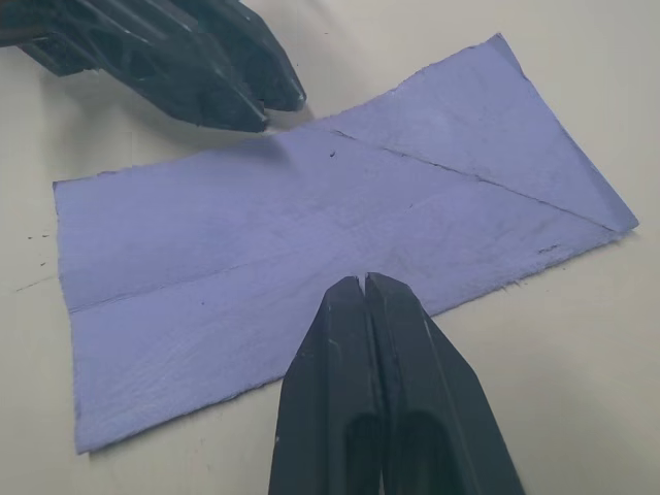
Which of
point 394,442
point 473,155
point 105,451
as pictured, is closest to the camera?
point 394,442

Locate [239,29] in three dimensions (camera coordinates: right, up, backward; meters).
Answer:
(-0.026, 0.061, -0.114)

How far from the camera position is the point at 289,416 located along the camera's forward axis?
0.06 meters

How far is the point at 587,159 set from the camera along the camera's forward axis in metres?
0.12

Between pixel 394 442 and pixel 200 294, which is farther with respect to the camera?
pixel 200 294

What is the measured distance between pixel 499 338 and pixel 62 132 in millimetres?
153

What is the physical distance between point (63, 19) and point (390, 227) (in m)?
0.10

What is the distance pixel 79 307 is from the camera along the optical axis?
102 millimetres

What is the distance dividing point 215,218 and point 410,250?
56 mm

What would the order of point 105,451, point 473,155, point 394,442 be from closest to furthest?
point 394,442 < point 105,451 < point 473,155

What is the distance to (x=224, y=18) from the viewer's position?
0.11 meters

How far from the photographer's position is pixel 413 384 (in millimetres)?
60

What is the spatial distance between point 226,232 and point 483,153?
0.08m

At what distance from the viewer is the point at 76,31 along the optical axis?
109mm

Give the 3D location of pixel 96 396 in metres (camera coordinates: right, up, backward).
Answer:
(-0.053, -0.035, -0.091)

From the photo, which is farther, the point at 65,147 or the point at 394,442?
the point at 65,147

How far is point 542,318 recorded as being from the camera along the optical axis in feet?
0.33

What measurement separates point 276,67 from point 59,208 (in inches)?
3.02

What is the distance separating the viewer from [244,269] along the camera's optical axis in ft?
0.35

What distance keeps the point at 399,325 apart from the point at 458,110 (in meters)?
0.09

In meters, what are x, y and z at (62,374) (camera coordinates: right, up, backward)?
(-0.065, -0.032, -0.097)

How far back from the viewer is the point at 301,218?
11.7 centimetres

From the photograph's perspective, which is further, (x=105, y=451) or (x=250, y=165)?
(x=250, y=165)
